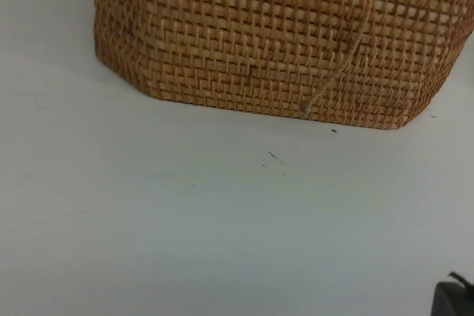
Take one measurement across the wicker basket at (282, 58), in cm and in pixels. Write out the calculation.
True span ≈ 24.0 cm
Opposite edges: (104, 64), (453, 64)
Span in pixels = 453 − 104 = 349 px
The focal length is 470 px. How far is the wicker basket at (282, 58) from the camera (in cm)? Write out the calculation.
Depth = focal length × true span / span in pixels = 470 × 24.0 / 349 = 32.3 cm
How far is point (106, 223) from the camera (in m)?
0.237
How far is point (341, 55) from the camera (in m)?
0.297
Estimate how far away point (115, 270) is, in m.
0.220
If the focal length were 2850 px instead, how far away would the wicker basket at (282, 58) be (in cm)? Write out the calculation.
Depth = focal length × true span / span in pixels = 2850 × 24.0 / 349 = 196.0 cm
